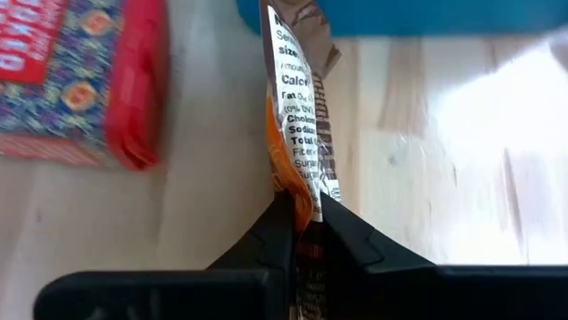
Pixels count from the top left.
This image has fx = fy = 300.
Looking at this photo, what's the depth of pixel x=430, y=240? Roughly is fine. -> 149 mm
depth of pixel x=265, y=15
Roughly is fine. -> 94 mm
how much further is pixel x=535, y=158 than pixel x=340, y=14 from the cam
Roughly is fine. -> 45 mm
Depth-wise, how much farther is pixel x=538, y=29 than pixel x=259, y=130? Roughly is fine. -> 64 mm
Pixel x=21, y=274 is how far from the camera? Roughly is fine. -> 99 mm
